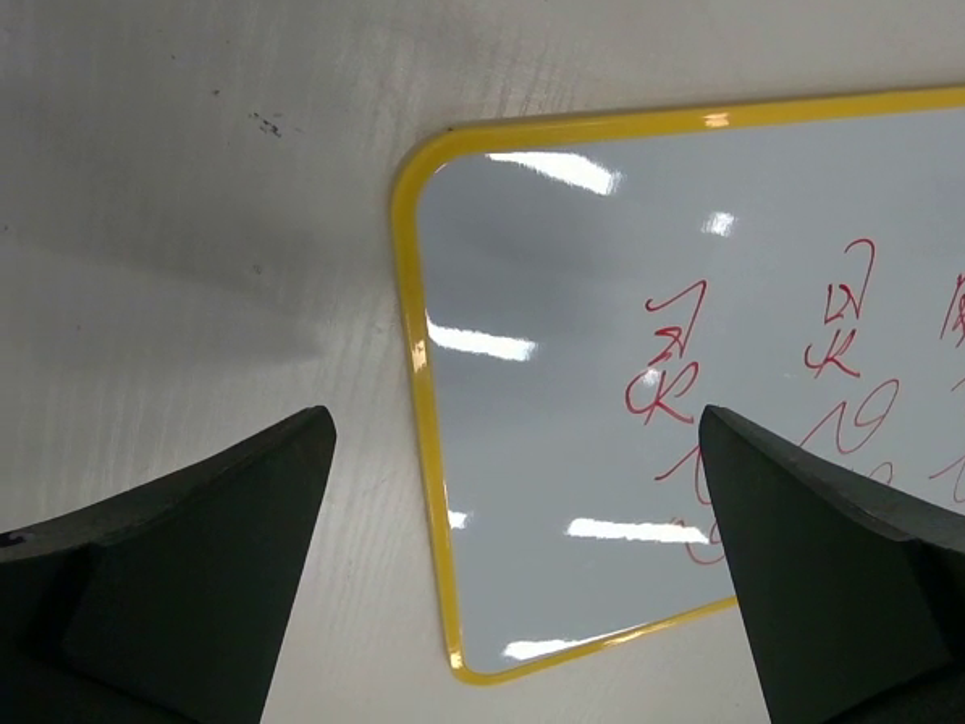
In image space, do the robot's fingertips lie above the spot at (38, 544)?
Yes.
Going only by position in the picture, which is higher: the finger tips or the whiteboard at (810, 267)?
The whiteboard at (810, 267).
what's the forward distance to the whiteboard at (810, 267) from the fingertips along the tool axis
69mm.
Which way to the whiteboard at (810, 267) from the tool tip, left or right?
Right.
